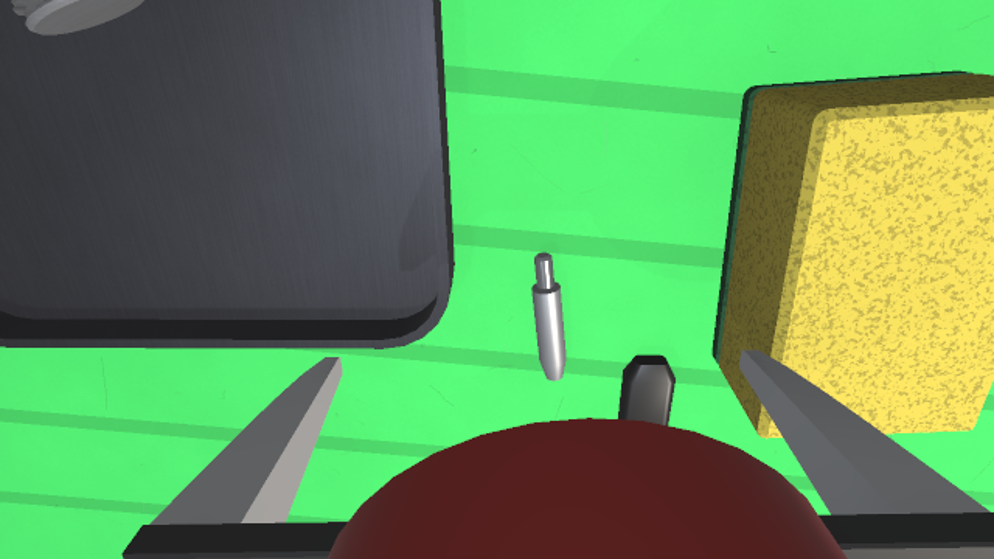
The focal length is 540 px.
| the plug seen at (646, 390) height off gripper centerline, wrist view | down: 2.9 cm |
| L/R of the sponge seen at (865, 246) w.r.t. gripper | right |
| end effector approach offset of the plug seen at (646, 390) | 2.7 cm |
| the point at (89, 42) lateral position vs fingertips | left: 11.8 cm |
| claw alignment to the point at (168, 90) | left: 10.0 cm / up: 6.4 cm |
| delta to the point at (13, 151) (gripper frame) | left: 15.0 cm / up: 4.8 cm / forward: 3.6 cm |
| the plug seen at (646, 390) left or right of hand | right |
